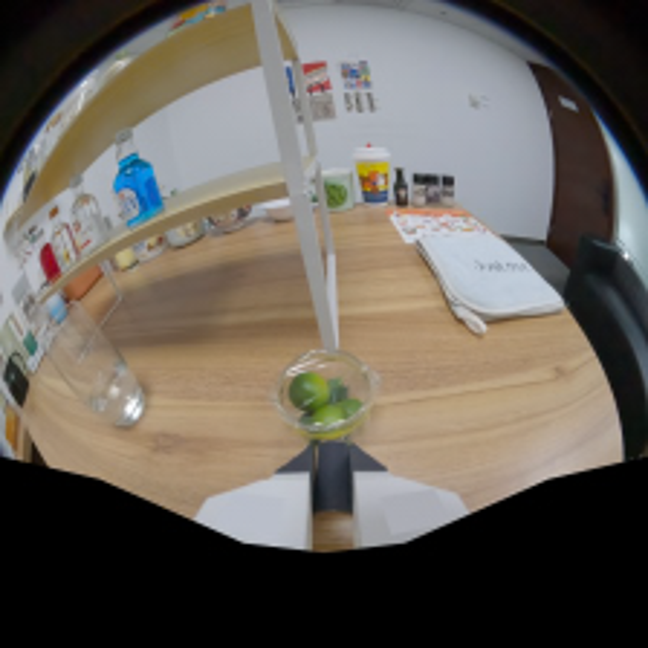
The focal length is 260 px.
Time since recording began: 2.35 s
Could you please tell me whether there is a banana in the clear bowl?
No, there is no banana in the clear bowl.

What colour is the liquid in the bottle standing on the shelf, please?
The liquid in the bottle is bright blue.

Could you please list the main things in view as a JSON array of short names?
["wooden table", "wooden shelf", "bowl of green fruit", "clear glass", "bottle", "folded cloth", "cup with a lid", "small dark bottles", "door", "chair", "gripper"]

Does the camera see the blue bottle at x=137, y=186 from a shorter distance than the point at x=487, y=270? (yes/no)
yes

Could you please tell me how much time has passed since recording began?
2.35 seconds

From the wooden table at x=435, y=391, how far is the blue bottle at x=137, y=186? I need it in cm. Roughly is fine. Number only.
30

